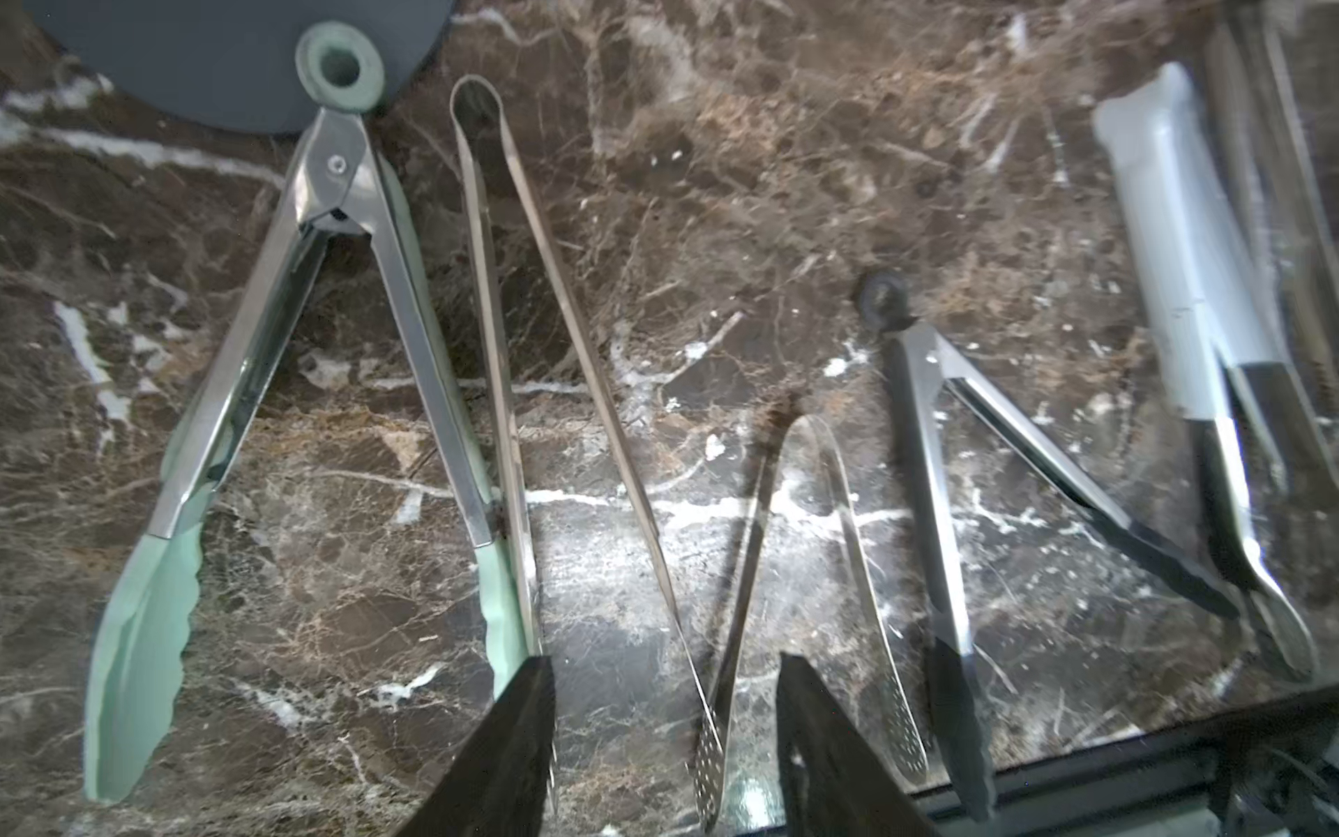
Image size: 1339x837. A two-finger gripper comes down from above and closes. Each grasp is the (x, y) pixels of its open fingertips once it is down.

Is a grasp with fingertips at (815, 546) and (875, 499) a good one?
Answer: Yes

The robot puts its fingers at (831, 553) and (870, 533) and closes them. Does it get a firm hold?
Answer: Yes

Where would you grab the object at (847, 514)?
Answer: [[826, 556], [875, 534]]

